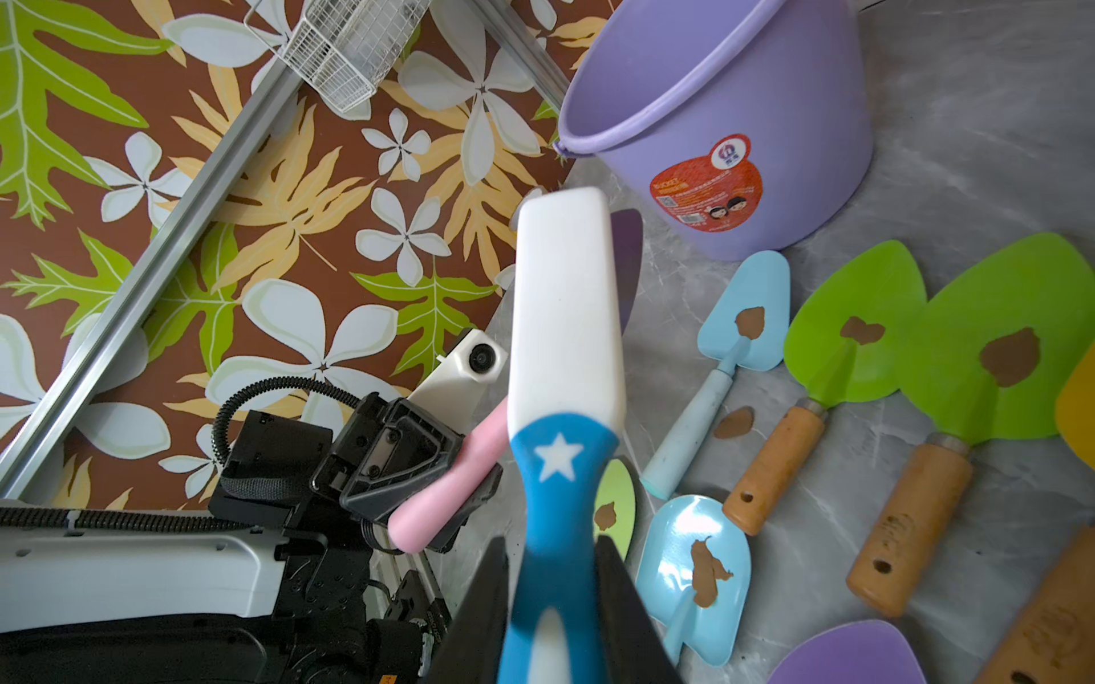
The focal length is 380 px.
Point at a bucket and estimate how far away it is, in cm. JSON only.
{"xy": [716, 101], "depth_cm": 22.0}
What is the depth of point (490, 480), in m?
0.205
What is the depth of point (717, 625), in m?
0.237
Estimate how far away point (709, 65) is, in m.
0.200
